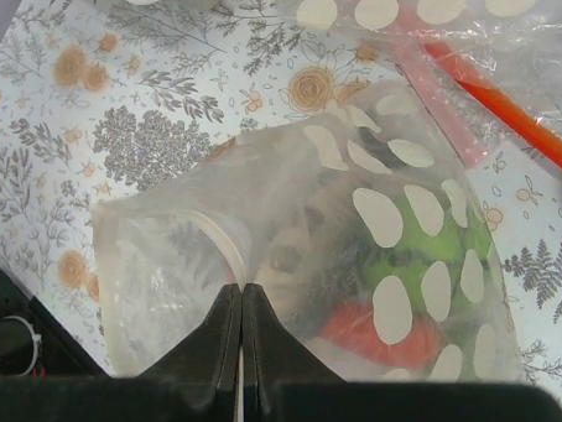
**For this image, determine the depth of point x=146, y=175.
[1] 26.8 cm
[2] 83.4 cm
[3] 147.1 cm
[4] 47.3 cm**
[4]

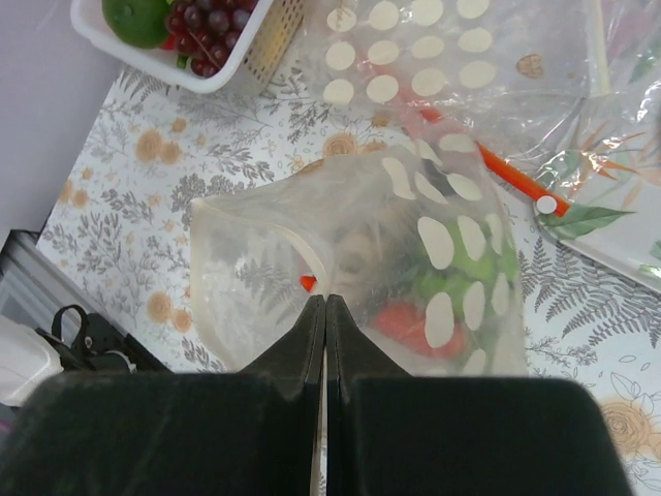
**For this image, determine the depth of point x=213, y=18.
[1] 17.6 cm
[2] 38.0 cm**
[2]

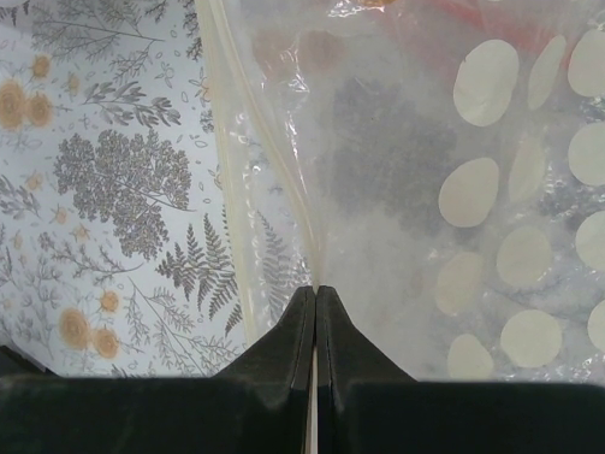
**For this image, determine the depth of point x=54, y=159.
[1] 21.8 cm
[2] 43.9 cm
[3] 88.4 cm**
[2]

